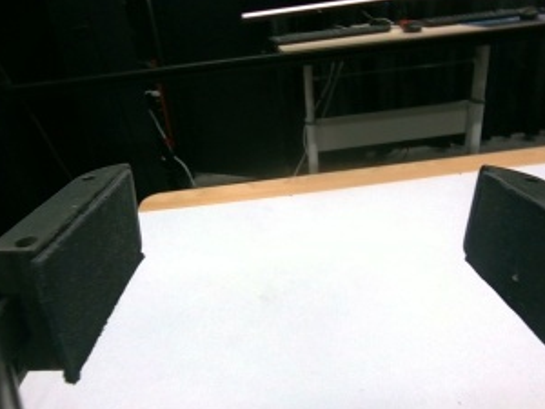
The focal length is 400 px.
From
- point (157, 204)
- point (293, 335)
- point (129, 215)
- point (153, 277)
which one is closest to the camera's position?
point (129, 215)

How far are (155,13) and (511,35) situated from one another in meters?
1.52

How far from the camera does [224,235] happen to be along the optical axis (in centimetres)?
42.4

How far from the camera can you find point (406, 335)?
263mm

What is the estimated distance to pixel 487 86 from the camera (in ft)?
6.62

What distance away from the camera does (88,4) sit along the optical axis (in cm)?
133.1

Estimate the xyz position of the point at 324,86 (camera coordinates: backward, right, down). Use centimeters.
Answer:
(-203.6, 26.8, -61.1)

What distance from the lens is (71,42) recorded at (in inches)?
53.42

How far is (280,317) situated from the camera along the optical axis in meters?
0.29

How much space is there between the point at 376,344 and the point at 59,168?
1426 millimetres

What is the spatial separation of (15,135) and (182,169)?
0.88 meters

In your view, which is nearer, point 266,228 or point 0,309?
point 0,309

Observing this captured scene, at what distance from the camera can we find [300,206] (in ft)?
1.54

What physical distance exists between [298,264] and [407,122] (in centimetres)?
178.2

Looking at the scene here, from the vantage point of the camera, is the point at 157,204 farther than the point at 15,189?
No

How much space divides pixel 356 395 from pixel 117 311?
0.20 metres

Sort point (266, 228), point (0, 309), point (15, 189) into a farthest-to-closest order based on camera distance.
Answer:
point (15, 189) > point (266, 228) > point (0, 309)

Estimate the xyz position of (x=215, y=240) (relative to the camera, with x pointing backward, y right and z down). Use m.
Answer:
(-0.415, -0.060, 0.038)

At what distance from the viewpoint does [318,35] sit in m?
1.46

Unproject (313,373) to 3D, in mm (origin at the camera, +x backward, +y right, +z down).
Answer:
(-243, 25, 104)

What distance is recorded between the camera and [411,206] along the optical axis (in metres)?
0.44

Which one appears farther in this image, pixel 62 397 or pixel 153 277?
pixel 153 277

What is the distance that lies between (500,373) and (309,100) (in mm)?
1704
